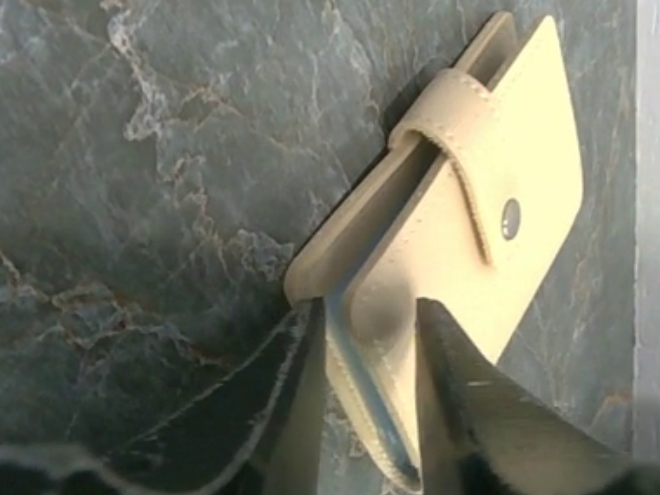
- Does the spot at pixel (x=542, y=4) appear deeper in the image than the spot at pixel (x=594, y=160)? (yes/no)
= no
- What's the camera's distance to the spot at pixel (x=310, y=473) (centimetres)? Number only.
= 13.0
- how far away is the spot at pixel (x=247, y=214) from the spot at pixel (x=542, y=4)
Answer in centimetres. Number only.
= 13.2
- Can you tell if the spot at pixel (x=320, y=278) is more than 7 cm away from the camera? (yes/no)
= yes
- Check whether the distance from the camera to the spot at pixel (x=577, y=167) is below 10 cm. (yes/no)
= no
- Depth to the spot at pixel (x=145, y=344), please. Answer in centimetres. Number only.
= 12.5
